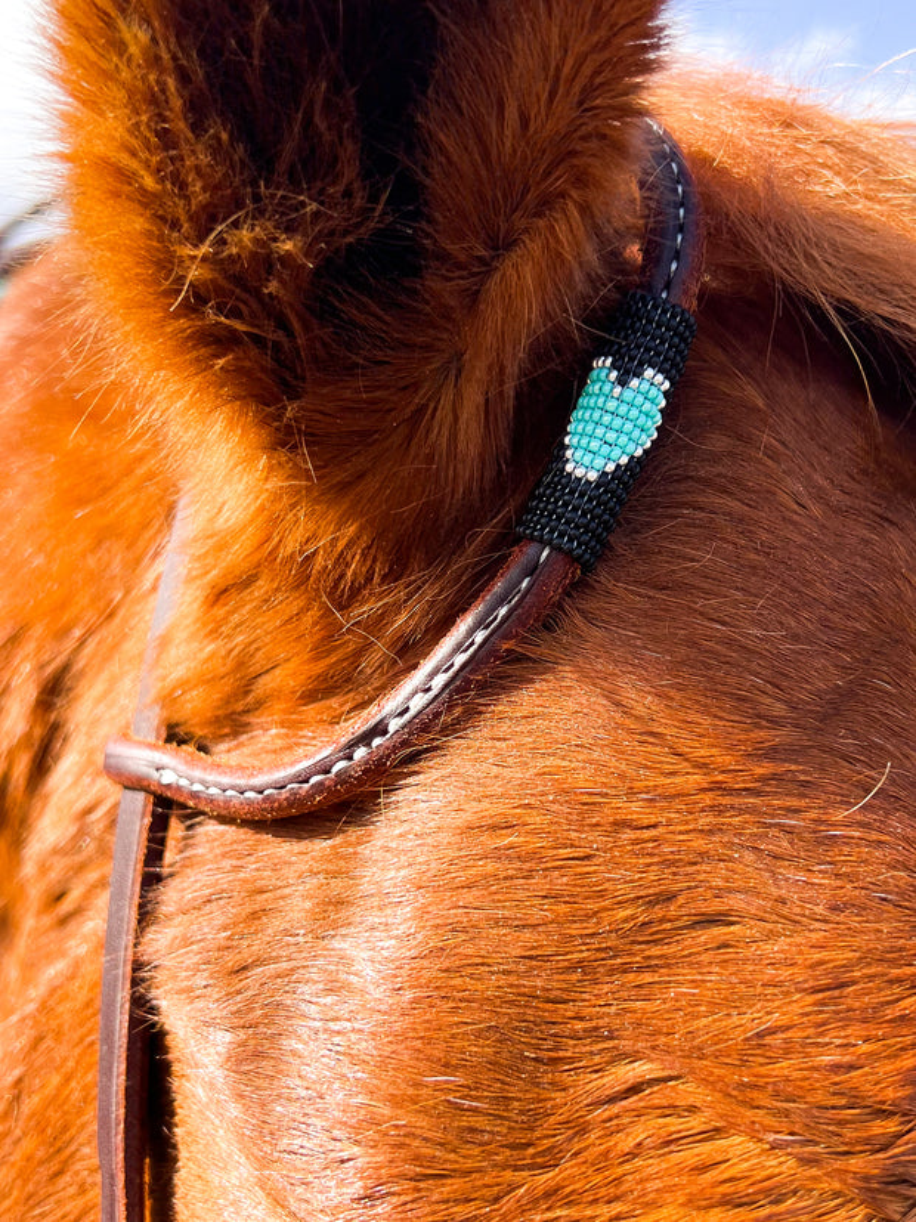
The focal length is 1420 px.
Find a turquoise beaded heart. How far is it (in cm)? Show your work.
Position in the image: (613, 420)
Edge pixels: (573, 475), (652, 370)
Apparent size = √((652 − 573)² + (475 − 370)²) = 131 px
Real size ≈ 1.9 cm
Depth = focal length × real size / apparent size = 1420 × 1.9 / 131 = 20.6 cm
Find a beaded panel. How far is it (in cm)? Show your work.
Position in the image: (609, 429)
Edge pixels: (559, 550), (668, 302)
Apparent size = √((668 − 559)² + (550 − 302)²) = 271 px
Real size ≈ 4.0 cm
Depth = focal length × real size / apparent size = 1420 × 4.0 / 271 = 21.0 cm
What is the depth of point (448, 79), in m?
0.185
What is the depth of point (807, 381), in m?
0.224
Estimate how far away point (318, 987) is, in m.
0.213
